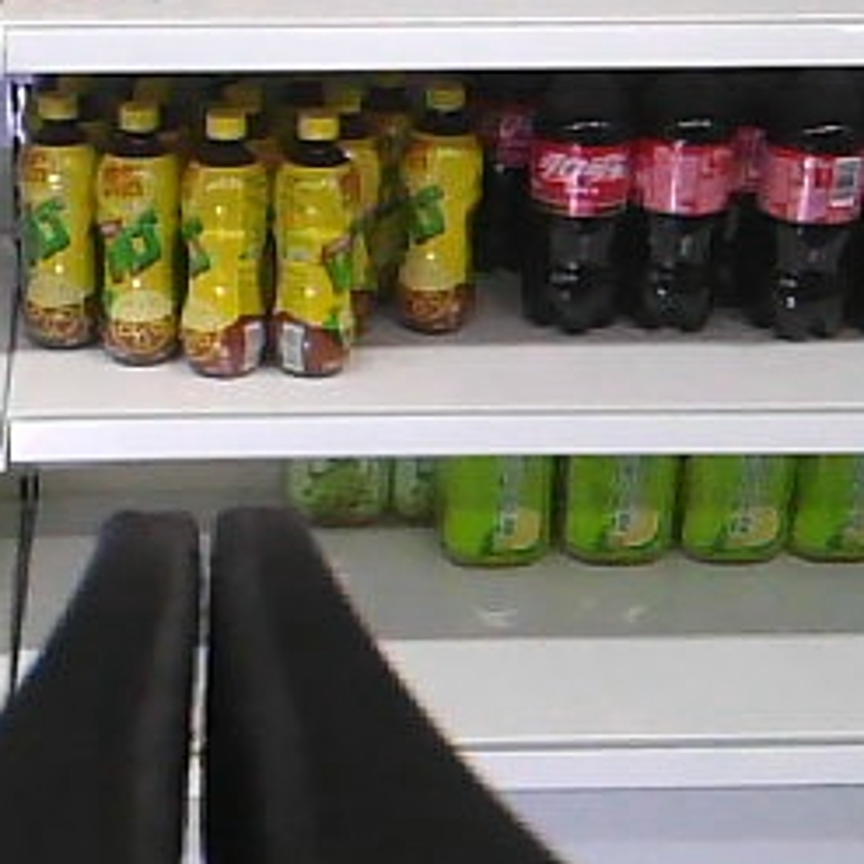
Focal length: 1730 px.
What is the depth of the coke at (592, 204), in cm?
135.9
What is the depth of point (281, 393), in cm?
130.5
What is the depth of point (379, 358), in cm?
136.4
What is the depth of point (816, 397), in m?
1.309
